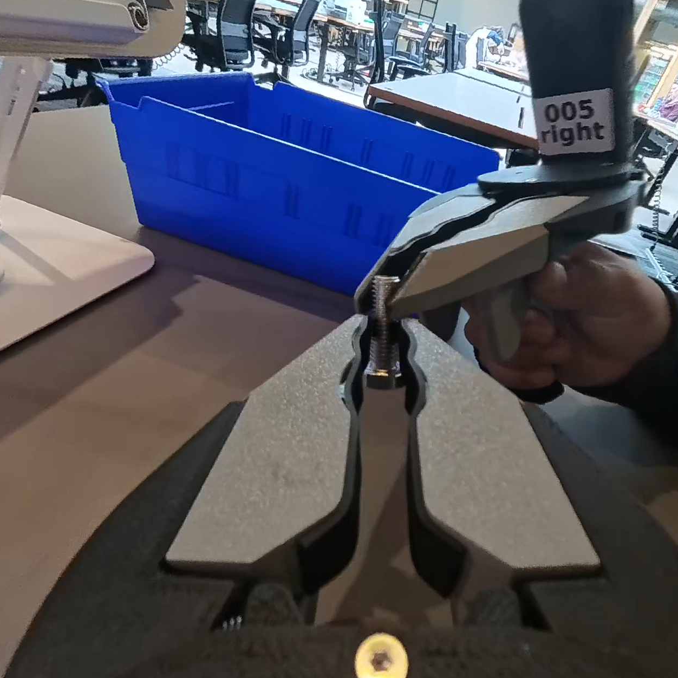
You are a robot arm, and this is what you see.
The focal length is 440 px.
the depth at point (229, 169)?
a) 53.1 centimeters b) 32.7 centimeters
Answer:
b
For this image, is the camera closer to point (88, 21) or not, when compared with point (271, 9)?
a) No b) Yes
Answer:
b
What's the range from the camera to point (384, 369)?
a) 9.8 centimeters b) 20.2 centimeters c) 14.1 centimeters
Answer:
c
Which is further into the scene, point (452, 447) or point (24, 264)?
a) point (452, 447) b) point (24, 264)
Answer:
b
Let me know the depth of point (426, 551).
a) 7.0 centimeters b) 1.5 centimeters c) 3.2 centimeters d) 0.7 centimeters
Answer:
a
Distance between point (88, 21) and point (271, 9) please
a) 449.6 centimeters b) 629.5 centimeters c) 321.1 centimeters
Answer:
a
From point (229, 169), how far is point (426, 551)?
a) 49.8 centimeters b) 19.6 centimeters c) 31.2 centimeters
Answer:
c
